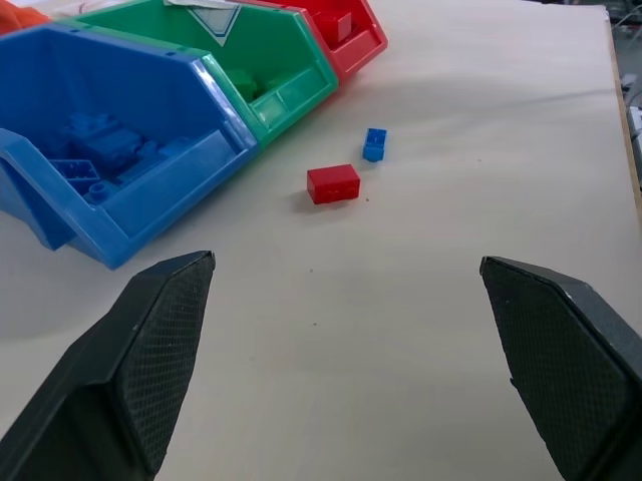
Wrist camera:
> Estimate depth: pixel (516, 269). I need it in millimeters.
Around 87 millimetres.
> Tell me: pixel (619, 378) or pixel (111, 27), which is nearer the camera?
Pixel (619, 378).
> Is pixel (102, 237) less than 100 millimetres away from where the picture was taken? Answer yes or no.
No.
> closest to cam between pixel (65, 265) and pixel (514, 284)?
Pixel (514, 284).
